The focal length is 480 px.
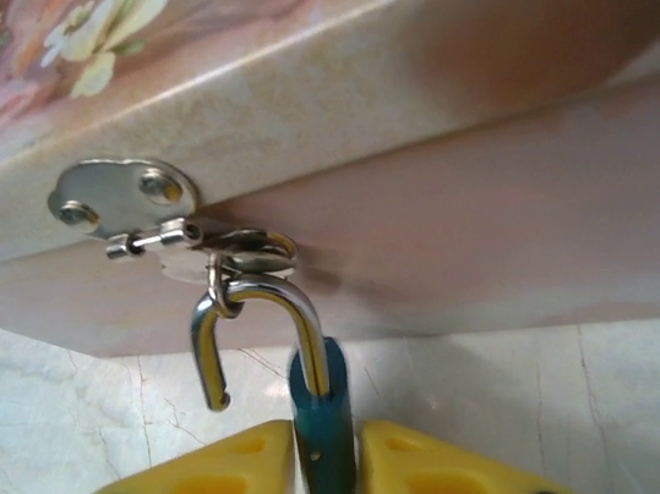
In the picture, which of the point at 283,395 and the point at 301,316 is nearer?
the point at 301,316

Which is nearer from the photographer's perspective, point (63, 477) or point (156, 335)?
point (156, 335)

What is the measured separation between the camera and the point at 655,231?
0.064 m

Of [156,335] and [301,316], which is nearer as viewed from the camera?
[301,316]

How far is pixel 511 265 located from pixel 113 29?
2.59 inches

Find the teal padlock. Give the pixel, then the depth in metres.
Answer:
(323,423), 0.081 metres

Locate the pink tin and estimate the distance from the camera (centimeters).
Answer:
(336, 102), 4.5 centimeters

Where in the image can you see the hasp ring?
(239, 253)

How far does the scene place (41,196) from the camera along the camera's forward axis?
6.2cm

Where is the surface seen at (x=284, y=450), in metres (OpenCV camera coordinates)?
(-0.007, 0.033, 0.076)

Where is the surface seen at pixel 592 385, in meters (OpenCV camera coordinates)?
(0.050, 0.027, 0.092)

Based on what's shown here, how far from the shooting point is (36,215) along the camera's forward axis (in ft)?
0.218

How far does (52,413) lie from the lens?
17.0 cm

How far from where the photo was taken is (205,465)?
7.1 centimetres

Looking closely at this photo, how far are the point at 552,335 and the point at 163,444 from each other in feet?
0.361

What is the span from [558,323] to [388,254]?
0.046 meters

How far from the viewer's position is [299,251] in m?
0.076

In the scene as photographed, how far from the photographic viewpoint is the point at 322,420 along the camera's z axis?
81 millimetres

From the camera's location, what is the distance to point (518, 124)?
0.049 meters

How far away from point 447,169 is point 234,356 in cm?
10.2
